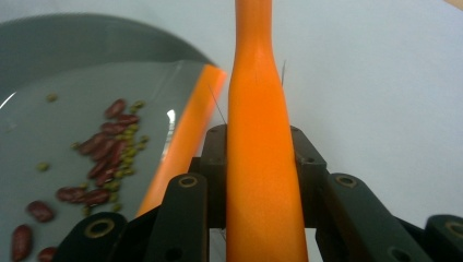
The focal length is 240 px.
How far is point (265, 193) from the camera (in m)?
0.07
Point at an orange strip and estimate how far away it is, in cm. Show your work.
Position in the image: (191, 127)
Endpoints: (173, 140), (195, 150)
Apparent size = √((195 − 173)² + (150 − 140)²) = 24 px
Physical size ≈ 1.6 cm
Distance = focal length × physical size / apparent size = 240 × 1.6 / 24 = 16.0 cm
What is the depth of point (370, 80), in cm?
18.0
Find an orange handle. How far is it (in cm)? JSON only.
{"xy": [265, 237], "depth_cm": 6.6}
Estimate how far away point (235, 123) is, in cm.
8.6
